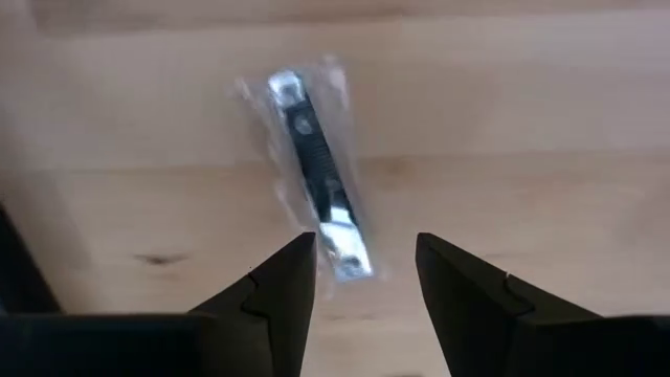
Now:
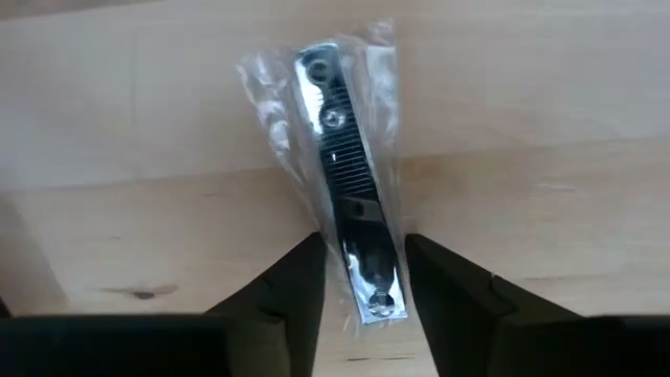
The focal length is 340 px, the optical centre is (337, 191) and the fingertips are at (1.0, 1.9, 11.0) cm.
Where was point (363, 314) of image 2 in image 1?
[337, 274]
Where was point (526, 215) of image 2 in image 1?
[475, 205]
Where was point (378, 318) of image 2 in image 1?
[349, 278]
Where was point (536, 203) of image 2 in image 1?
[480, 196]
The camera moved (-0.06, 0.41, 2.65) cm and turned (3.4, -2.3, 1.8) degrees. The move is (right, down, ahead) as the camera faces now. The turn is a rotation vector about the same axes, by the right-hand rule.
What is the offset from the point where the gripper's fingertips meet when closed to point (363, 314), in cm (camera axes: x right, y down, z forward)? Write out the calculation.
In image 1: (337, 274)
Lens distortion: small, but the parallax is too slight for a reliable depth
Estimated depth ≈ 10.5 cm
Right of the camera = (x - centre x) * depth / focal length = (363 - 337) * 10.5 / 340 = 0.8 cm
Down from the camera = (y - centre y) * depth / focal length = (314 - 191) * 10.5 / 340 = 3.8 cm
Offset = (right, down, depth) - fingertips = (0.8, 3.8, 10.5) - (1.0, 1.9, 11.0) = (-0.2, 1.9, -0.5) cm
If I closed now, would that point be between the fingertips? maybe
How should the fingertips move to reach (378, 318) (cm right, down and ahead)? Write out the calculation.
In image 1: (349, 278)
Lens distortion: small, but the parallax is too slight for a reliable depth
Estimated depth ≈ 10.5 cm
Right of the camera = (x - centre x) * depth / focal length = (378 - 337) * 10.5 / 340 = 1.3 cm
Down from the camera = (y - centre y) * depth / focal length = (318 - 191) * 10.5 / 340 = 3.9 cm
Offset = (right, down, depth) - fingertips = (1.3, 3.9, 10.5) - (1.0, 1.9, 11.0) = (0.3, 2.0, -0.5) cm
If I closed now, would that point be between the fingertips? maybe
